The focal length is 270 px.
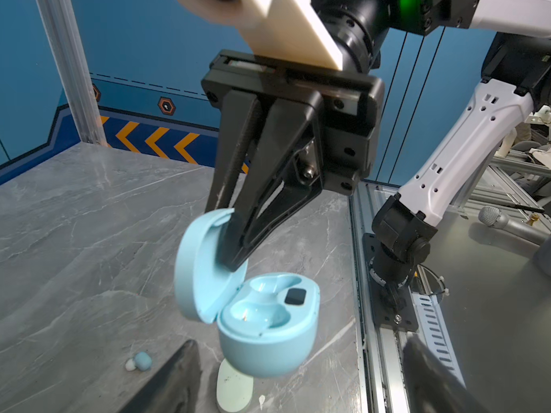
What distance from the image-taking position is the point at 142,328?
1.263 feet

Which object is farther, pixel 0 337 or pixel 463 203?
pixel 463 203

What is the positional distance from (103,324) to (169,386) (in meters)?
0.385

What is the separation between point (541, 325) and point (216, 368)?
1.780 feet

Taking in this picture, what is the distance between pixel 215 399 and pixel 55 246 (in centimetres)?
35.7

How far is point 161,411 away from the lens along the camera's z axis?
0.067 meters

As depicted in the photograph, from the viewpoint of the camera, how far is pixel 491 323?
1.391 ft

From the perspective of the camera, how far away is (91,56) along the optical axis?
0.696 meters

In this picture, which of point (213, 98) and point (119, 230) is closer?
point (213, 98)

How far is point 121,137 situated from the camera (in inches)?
31.58

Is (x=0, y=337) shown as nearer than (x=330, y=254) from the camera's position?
Yes

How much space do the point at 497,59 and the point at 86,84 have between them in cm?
86.3

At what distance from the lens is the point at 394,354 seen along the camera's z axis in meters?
0.378

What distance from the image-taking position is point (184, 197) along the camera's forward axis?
23.97 inches

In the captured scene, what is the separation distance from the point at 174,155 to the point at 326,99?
0.739 m

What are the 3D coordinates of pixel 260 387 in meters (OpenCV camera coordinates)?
(-0.017, 0.206, 0.337)

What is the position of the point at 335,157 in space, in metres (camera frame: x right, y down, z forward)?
(0.037, -0.028, 0.159)

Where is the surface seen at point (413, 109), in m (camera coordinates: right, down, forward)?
(0.329, -0.216, 0.604)

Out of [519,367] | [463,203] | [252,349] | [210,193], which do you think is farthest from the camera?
[463,203]

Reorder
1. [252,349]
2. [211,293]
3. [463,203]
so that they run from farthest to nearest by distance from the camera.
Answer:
[463,203] > [211,293] > [252,349]

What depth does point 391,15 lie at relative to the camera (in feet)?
0.622

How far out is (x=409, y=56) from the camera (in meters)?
0.548
